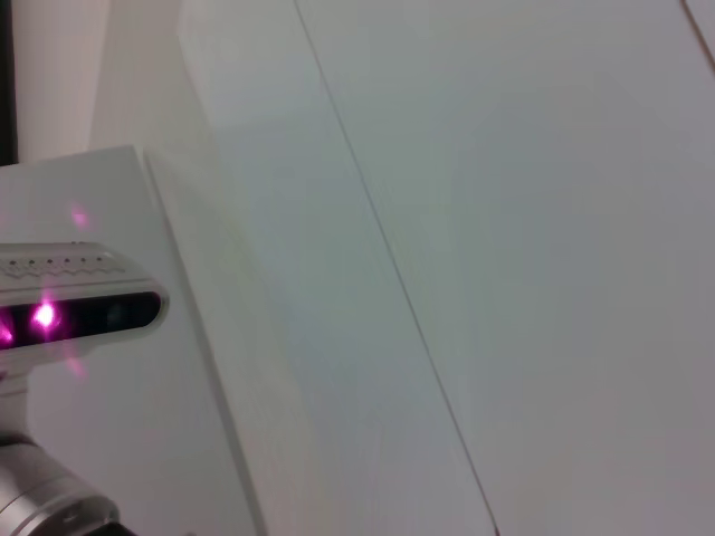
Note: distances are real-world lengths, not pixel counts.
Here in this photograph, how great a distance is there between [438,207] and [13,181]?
1074 mm

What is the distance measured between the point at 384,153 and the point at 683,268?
0.30 meters

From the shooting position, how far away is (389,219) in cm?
64.4

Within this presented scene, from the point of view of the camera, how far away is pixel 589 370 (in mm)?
483

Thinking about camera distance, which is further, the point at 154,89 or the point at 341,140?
the point at 154,89

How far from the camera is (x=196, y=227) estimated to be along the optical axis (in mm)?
1148

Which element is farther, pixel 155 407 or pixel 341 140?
pixel 155 407

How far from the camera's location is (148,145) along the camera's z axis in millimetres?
1282

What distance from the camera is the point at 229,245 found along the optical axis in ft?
3.38

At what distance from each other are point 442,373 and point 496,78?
0.28m

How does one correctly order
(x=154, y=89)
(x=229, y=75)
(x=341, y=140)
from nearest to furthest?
(x=341, y=140) < (x=229, y=75) < (x=154, y=89)

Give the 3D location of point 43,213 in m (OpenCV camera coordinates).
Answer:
(-0.626, -0.110, 1.327)

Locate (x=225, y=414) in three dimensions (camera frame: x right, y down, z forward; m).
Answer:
(-0.262, 0.271, 1.270)

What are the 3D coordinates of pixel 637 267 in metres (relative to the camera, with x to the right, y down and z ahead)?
(0.171, -0.002, 0.428)

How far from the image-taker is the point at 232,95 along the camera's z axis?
2.903ft

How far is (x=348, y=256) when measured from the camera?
72.8cm

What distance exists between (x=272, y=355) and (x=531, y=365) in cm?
53.3

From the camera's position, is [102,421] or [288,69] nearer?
[288,69]

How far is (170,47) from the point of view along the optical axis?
41.01 inches

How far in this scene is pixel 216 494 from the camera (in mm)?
1273

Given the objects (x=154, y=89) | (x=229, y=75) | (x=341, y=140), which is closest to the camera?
(x=341, y=140)

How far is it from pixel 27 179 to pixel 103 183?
0.14 m

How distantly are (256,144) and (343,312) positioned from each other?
0.25 meters
